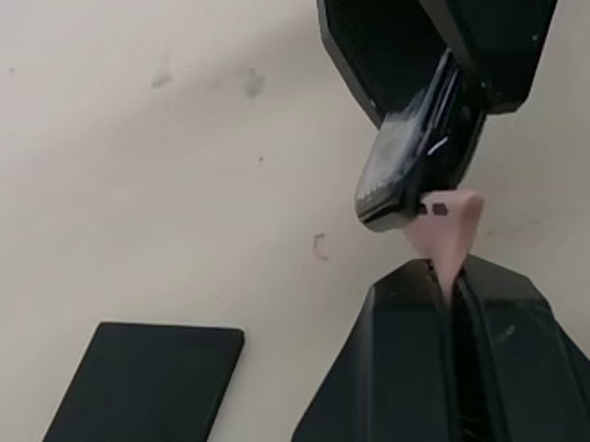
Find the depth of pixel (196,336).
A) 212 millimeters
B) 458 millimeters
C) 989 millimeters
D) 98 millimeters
A
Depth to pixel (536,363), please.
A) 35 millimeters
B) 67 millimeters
B
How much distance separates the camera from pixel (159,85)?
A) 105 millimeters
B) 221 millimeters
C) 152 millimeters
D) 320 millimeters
D
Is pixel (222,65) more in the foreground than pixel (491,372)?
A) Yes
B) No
B
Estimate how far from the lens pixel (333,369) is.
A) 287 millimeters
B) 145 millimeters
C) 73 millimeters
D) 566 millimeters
C
